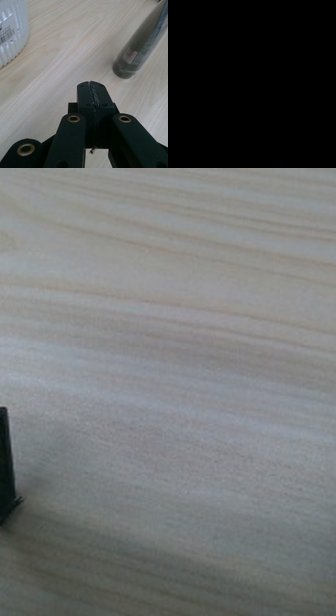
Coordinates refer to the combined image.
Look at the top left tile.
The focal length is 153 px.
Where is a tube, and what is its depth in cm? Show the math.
Pixel: (142, 38)
Endpoints: (138, 28), (157, 42)
Size in the image = √((157 − 138)² + (42 − 28)²) = 24 px
Physical size ≈ 3.0 cm
Depth = focal length × physical size / size in the image = 153 × 3.0 / 24 = 19.1 cm
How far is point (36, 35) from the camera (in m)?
0.259
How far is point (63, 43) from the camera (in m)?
0.258
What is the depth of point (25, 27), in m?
0.218
